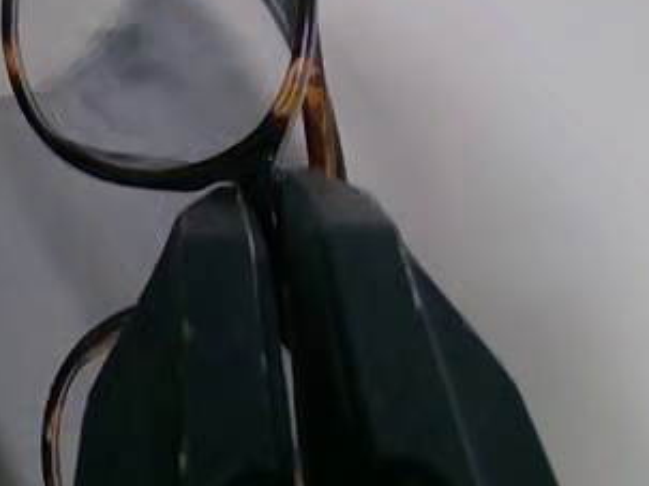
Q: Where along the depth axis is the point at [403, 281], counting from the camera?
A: 74 mm.
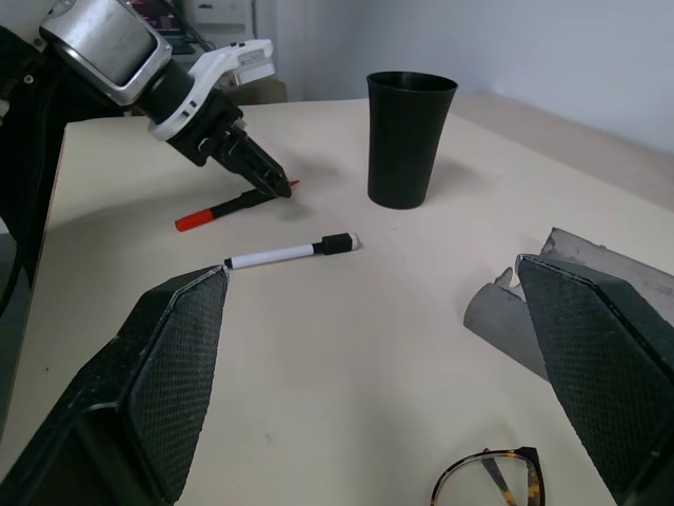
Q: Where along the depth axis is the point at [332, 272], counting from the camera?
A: 318 mm.
